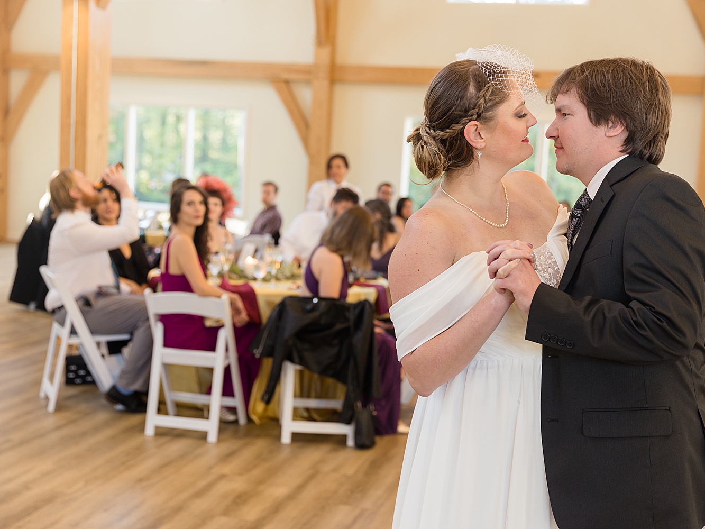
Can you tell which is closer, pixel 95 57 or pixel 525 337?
pixel 525 337

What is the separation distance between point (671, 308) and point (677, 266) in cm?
8

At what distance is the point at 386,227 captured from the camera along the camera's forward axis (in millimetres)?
6471

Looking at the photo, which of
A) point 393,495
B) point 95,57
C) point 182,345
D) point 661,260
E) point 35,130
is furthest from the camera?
point 35,130

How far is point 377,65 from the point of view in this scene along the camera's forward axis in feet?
36.1

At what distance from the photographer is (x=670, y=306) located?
1207mm

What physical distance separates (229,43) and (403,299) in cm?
1097

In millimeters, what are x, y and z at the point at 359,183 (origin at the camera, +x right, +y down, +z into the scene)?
(121, -1305, 11297)

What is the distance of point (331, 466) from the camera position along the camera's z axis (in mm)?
3841

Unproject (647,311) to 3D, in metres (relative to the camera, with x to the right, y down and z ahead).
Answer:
(0.51, 0.08, 1.21)

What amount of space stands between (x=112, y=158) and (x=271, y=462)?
1005 centimetres

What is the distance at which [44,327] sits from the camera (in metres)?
6.78

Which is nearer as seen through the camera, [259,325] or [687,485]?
[687,485]

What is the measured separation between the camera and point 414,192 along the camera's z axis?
1156cm

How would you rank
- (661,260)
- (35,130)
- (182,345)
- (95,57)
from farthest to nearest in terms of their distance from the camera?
(35,130) → (95,57) → (182,345) → (661,260)

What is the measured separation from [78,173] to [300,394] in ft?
7.43

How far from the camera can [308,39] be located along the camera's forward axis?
37.3 ft

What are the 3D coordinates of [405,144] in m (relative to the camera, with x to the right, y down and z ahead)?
(0.86, -1.93, 11.27)

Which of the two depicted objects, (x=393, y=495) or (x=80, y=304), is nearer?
(x=393, y=495)

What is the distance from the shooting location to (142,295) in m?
4.94

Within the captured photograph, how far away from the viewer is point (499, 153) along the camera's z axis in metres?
1.62

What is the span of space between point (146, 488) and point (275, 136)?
885 cm

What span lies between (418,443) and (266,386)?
2.56 m
